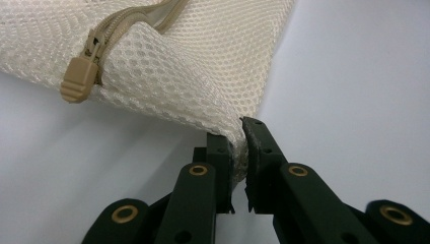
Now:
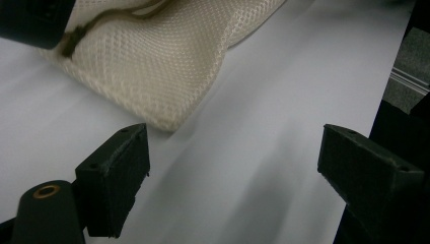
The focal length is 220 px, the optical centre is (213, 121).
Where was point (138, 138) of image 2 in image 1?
on the gripper
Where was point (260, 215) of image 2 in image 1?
out of view
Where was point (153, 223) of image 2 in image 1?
out of view
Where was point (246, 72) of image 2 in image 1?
hidden
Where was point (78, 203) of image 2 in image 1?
on the gripper
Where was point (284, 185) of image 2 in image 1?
out of view
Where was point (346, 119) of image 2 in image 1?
hidden
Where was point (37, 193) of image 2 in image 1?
on the gripper
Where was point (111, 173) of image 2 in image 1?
on the gripper
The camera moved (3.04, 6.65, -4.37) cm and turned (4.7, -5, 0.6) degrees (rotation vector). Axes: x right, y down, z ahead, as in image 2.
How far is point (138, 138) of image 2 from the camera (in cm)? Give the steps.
Same point in image 1: it moves with the camera, so can't triangulate
Estimated depth: about 7.5 cm
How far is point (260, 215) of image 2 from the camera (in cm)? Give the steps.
Same point in image 1: out of view, so can't triangulate
Estimated depth: about 11.1 cm
